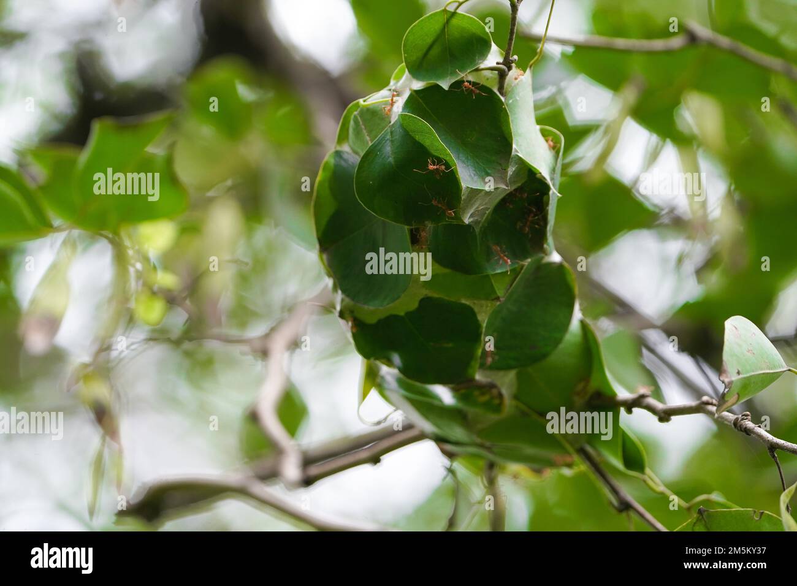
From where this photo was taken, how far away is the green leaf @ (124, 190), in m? Close to 0.833 metres.
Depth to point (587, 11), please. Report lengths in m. It's about 1.036 metres away.
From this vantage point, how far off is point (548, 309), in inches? Depth: 24.0 inches.
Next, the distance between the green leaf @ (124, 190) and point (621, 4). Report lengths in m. Just about 0.482 metres.
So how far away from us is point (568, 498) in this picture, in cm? Point (568, 498) sits about 98.8 centimetres away.
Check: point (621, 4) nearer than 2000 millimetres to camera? yes
